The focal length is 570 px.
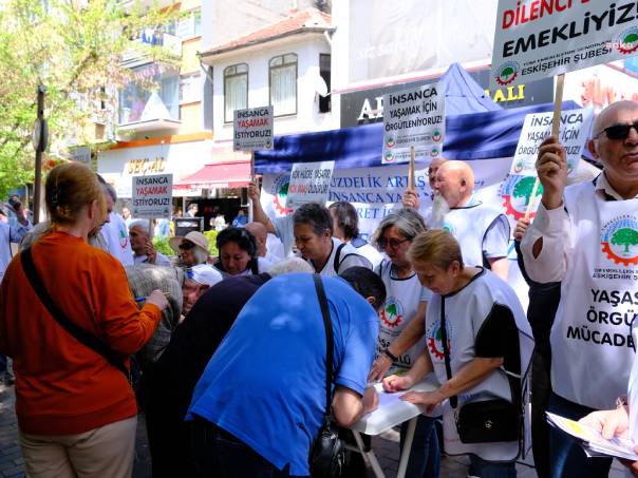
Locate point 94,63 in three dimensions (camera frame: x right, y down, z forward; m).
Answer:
(-6.34, -4.96, 16.06)

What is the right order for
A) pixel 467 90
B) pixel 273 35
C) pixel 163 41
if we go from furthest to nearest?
pixel 163 41
pixel 273 35
pixel 467 90

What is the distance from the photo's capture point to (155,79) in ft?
79.1

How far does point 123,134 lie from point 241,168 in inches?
275

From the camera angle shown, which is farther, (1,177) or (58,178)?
(1,177)

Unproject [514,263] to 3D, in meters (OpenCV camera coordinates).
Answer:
(1.75, 0.22, 5.09)

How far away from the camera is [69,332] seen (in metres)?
2.15

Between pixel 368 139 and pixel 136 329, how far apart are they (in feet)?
16.2

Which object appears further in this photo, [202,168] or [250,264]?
[202,168]

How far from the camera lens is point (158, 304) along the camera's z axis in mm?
2448

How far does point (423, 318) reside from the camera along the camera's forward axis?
297cm

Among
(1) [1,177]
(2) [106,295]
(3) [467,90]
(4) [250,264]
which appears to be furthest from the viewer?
(1) [1,177]

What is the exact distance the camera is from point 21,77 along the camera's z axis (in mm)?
13534

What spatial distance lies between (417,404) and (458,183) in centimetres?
188

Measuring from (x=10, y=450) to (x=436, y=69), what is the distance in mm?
12846

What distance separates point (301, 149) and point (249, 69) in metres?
14.2

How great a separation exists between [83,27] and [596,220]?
16.6 meters

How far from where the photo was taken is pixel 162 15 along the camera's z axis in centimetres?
1848

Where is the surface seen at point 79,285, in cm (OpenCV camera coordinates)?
(-90, 17, 214)

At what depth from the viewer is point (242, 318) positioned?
77.7 inches

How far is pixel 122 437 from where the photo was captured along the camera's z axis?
2283mm

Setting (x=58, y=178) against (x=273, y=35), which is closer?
(x=58, y=178)

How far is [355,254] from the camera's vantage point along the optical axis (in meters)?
3.64
